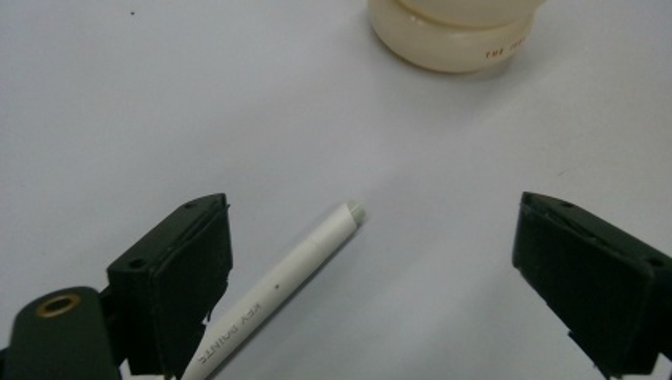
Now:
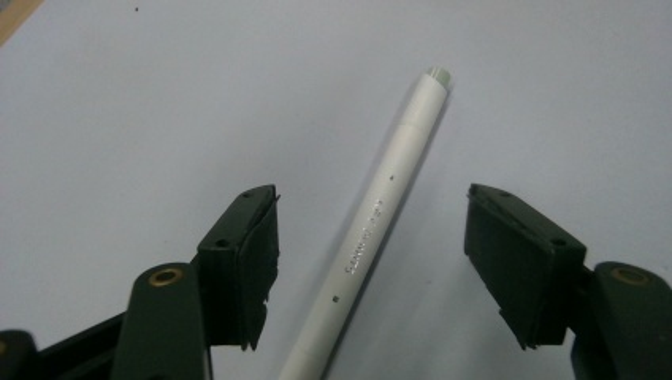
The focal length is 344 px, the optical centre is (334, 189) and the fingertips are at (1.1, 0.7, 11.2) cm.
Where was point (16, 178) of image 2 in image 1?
out of view
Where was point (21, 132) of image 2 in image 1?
out of view
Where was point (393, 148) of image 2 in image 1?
[291, 258]
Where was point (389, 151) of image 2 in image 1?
[286, 259]
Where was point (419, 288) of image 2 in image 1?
out of view
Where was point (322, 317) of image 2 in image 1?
out of view
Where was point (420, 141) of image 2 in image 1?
[317, 260]
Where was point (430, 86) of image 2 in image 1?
[343, 217]
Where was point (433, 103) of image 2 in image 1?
[340, 232]
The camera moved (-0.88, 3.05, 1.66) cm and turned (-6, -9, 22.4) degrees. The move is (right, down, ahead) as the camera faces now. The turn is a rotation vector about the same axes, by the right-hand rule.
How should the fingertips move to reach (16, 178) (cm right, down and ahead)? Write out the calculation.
Same point in image 1: out of view, so can't triangulate
Estimated depth ≈ 19.9 cm
Right of the camera ≈ -18.6 cm
Down from the camera ≈ -0.7 cm
From the fingertips = (right, down, depth) − fingertips = (-18.6, -0.7, 19.9) − (1.1, 0.7, 11.2) = (-19.7, -1.4, 8.7) cm
Would the fingertips close on that exact spot? no
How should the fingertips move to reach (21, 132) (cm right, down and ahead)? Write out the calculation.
Same point in image 1: out of view, so can't triangulate
Estimated depth ≈ 21.2 cm
Right of the camera ≈ -19.5 cm
Down from the camera ≈ -3.6 cm
From the fingertips = (right, down, depth) − fingertips = (-19.5, -3.6, 21.2) − (1.1, 0.7, 11.2) = (-20.6, -4.3, 10.0) cm
Would the fingertips close on that exact spot? no
